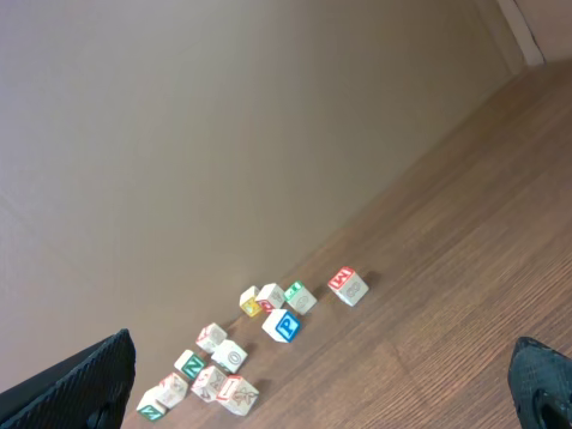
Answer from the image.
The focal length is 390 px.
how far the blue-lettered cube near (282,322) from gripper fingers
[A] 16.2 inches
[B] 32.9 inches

A

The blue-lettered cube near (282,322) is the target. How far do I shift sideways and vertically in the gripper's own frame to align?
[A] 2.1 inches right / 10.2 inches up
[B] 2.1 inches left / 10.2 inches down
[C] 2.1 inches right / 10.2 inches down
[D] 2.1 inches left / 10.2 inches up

B

